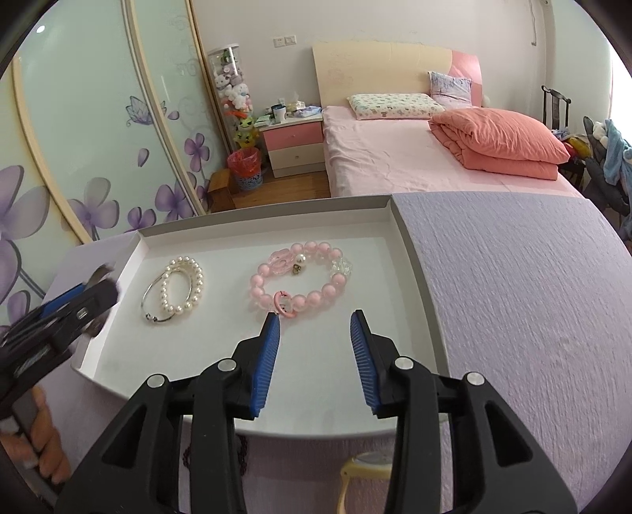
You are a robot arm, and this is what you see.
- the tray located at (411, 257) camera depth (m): 0.18
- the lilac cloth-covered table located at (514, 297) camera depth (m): 0.17
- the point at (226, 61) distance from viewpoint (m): 1.29
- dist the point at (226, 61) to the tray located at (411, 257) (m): 1.97
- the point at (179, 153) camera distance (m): 1.23
